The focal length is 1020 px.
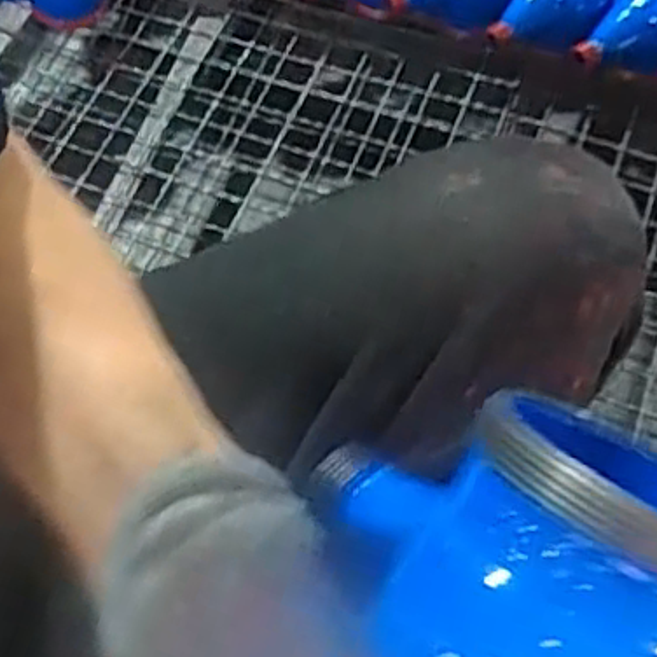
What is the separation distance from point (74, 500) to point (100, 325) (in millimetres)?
65

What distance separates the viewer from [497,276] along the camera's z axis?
418mm

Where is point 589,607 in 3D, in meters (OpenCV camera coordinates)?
(0.050, 0.054, 0.204)

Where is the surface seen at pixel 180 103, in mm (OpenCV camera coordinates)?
(-138, -208, 937)

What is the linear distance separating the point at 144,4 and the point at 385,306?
0.683m

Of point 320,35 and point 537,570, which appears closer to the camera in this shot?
point 537,570

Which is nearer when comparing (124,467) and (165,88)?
(124,467)

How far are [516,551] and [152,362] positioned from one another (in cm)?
18.3

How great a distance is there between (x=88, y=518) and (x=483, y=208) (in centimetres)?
19.6

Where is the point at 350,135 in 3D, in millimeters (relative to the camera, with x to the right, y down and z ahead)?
(19, -173, 920)

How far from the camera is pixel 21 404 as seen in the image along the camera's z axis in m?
0.351

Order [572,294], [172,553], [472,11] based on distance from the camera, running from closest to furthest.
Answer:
[172,553] → [572,294] → [472,11]

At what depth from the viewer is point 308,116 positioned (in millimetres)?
937

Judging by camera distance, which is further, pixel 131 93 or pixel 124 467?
pixel 131 93

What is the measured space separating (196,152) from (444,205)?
1.750ft

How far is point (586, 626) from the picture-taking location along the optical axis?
20.5cm

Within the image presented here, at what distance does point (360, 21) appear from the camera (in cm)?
97.5

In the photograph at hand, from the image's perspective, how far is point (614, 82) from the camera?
3.022ft

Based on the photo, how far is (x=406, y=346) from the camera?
0.425 meters

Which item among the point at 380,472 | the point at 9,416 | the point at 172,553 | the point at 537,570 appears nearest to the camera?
the point at 537,570

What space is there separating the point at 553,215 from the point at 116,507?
0.676ft

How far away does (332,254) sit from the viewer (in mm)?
435

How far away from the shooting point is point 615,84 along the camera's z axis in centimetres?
92.0
